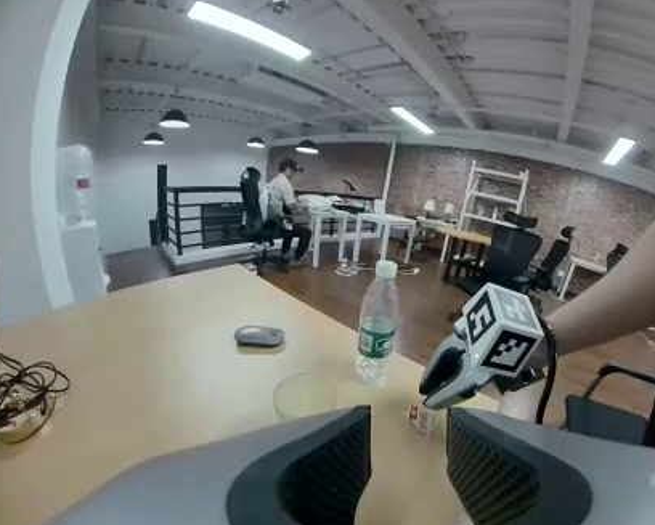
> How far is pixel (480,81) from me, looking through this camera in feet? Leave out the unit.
8.4
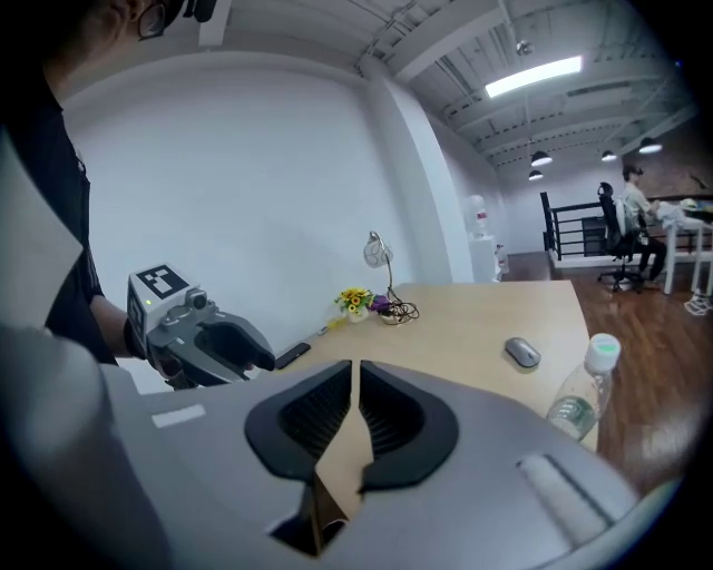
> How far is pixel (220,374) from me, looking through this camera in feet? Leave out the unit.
0.4
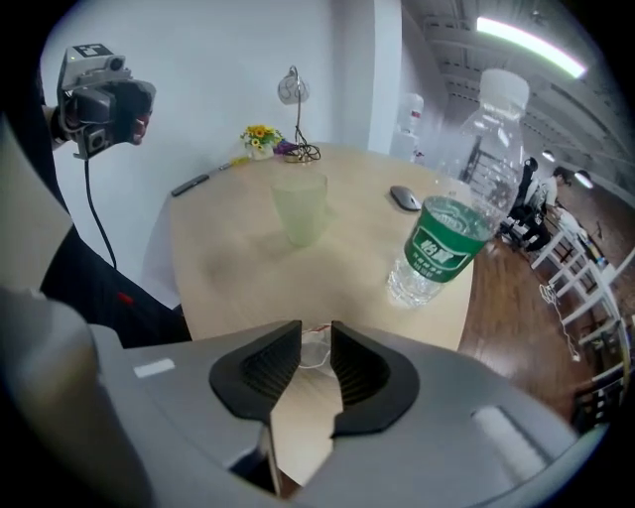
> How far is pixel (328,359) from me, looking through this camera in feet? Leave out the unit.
0.4
